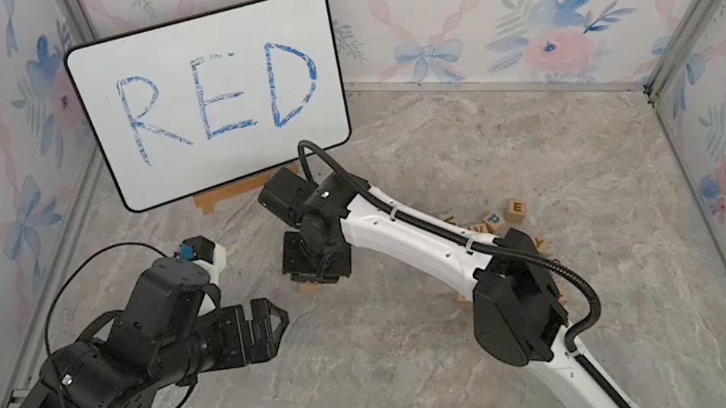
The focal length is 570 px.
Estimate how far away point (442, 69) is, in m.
1.250
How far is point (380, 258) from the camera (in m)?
0.982
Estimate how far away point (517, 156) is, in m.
1.124
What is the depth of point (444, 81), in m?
1.273
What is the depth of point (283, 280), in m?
0.954
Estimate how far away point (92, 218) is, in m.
1.038
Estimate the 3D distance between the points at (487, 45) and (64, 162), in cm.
87.6
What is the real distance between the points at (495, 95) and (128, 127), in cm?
74.7
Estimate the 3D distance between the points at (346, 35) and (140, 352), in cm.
79.9
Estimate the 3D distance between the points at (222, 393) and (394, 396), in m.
0.255
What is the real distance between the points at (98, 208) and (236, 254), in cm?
28.2
